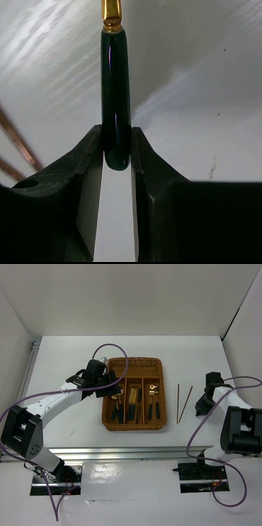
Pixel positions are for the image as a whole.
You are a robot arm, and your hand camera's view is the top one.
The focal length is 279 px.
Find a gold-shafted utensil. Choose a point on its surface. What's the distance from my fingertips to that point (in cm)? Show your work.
Where the fingertips would meet: pixel (116, 132), depth ≈ 14.9 cm
Gold-shafted utensil: pixel (115, 84), depth ≈ 12.5 cm
Forward = object depth − fingertip depth = 12.5 − 14.9 = -2.4 cm
Right of the fingertips ≈ 0.0 cm
Down from the fingertips ≈ -2.4 cm
Distance = √(forward² + right² + down²) = √((-2.4)² + 0.0² + (-2.4)²) = 3.4 cm
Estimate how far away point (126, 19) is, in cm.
13.1
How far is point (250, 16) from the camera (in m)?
0.126
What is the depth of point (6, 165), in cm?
19.7
